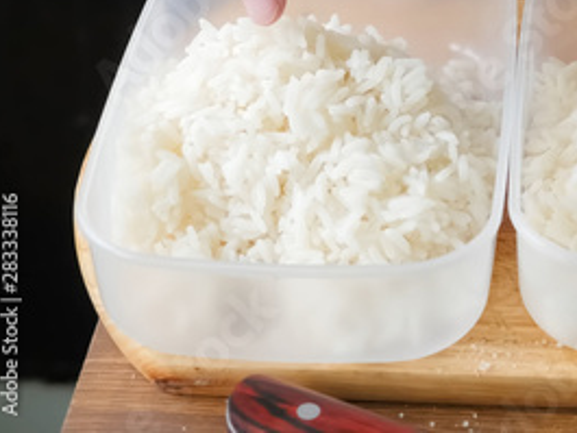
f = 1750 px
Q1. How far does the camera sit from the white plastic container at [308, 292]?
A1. It's roughly 21.3 inches from the lens.

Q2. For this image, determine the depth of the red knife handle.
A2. Looks like 20.8 inches.

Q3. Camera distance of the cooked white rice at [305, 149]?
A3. Around 22.6 inches.

